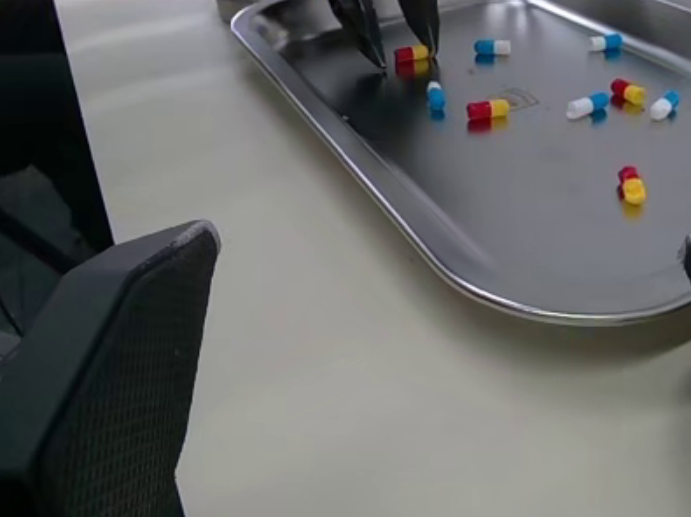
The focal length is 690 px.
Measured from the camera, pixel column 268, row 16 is 38.7 centimeters away.
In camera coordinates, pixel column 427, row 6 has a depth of 34.9 centimeters.
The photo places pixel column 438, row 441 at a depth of 17.1 centimeters.
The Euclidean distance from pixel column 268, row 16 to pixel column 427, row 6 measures 9.5 centimeters.
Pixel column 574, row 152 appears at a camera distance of 26.8 centimeters.
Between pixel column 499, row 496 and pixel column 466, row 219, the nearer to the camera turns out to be pixel column 499, row 496.
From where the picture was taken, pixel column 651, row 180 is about 24.5 centimeters away.
